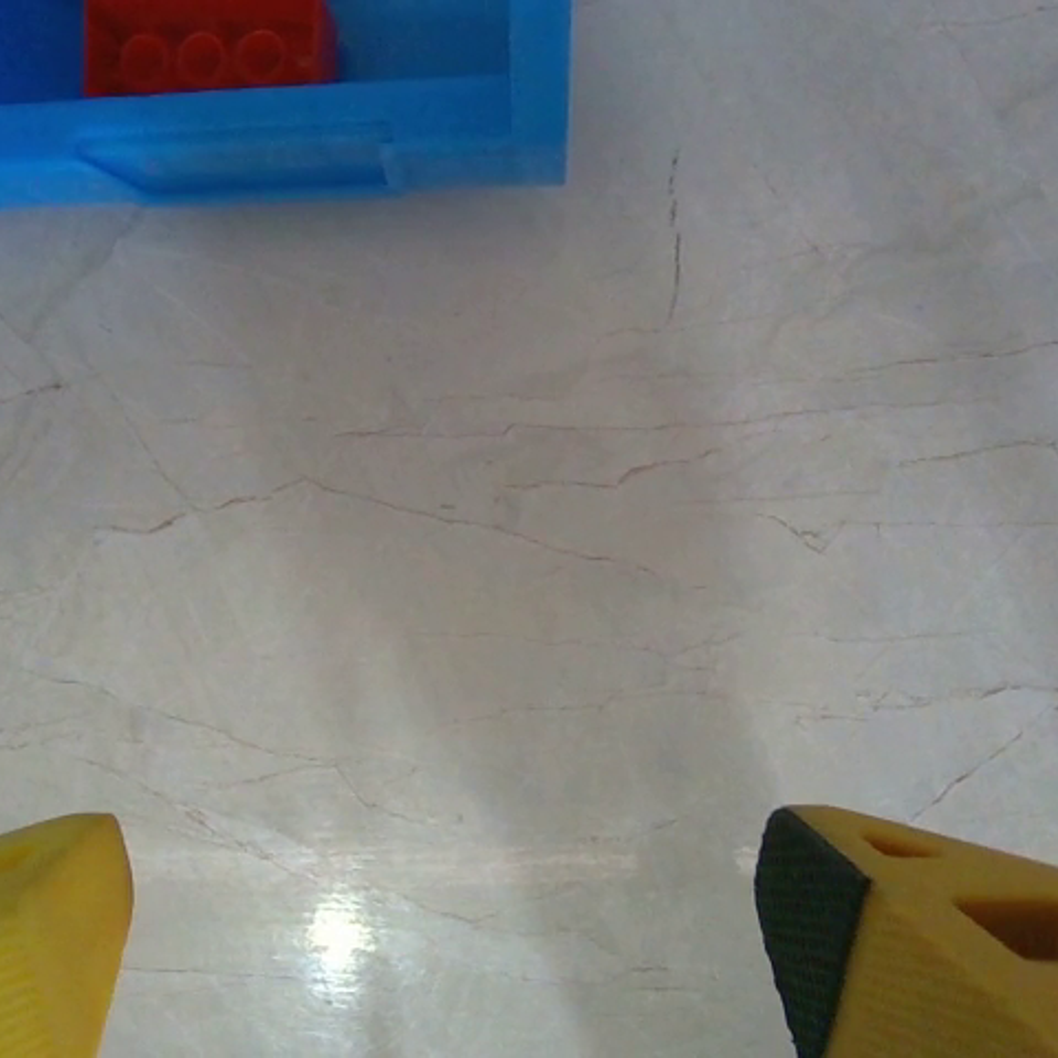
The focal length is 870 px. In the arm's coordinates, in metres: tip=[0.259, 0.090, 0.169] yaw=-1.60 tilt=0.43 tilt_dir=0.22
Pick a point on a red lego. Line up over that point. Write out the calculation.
Red lego: pixel (144, 45)
Spot straight below the gripper: (503, 631)
Error right in the image ~ -0.092 m
Error up in the image ~ 0.158 m
Image right, in the arm's axes = (cos(yaw), sin(yaw)) = (cos(-1.60), sin(-1.60)) = (-0.029, -1.000)
Image up, in the arm's axes = (-sin(yaw), cos(yaw)) = (1.000, -0.029)
Move = error right * image right + error up * image up = -0.092 * (-0.029, -1.000) + 0.158 * (1.000, -0.029) = (0.161, 0.087) m
Goal = tip + move = (0.259, 0.090) + (0.161, 0.087) = (0.420, 0.177) m
Distance to move = sqrt(0.161**2 + 0.087**2) = 0.183 m
Lined up before the move (within 0.02 m)? 0.183 >= 0.02, so no
